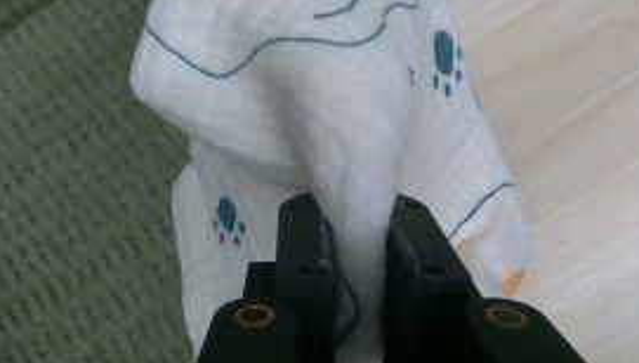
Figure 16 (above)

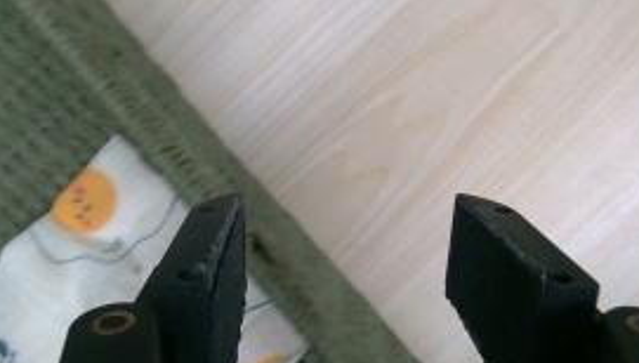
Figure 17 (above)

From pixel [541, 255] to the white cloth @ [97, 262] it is 9 inches.
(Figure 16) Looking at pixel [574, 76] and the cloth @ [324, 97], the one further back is pixel [574, 76].
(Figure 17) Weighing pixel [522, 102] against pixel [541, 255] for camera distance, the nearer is pixel [541, 255].
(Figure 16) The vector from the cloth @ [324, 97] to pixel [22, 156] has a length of 12 inches.
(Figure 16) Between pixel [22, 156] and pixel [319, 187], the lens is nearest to pixel [319, 187].
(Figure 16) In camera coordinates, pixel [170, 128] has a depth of 12 inches.
